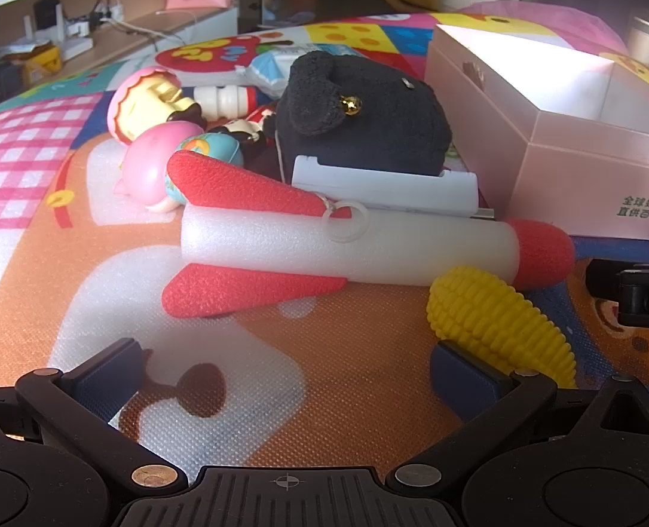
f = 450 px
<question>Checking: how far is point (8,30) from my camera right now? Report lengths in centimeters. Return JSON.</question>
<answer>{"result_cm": 107.2}</answer>
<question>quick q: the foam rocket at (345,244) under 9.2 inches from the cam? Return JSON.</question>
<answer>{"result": true}</answer>
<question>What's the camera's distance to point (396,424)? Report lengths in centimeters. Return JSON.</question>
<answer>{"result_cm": 14.1}</answer>
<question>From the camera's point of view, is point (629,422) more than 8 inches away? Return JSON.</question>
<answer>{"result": false}</answer>
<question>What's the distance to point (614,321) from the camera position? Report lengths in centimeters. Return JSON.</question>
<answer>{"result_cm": 18.0}</answer>
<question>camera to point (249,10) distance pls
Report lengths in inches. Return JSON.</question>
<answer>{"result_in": 91.9}</answer>
